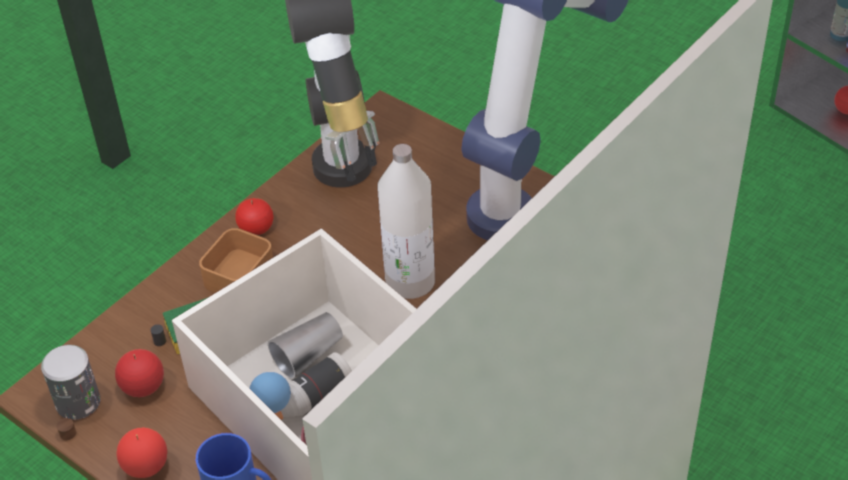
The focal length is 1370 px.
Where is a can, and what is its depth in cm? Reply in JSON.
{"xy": [71, 382], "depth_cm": 218.5}
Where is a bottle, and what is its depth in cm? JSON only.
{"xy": [315, 385], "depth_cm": 221.8}
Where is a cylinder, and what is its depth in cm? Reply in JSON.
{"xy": [158, 335], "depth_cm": 233.9}
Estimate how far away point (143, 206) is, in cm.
377.1
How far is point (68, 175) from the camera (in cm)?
386.9
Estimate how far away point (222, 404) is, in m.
2.19
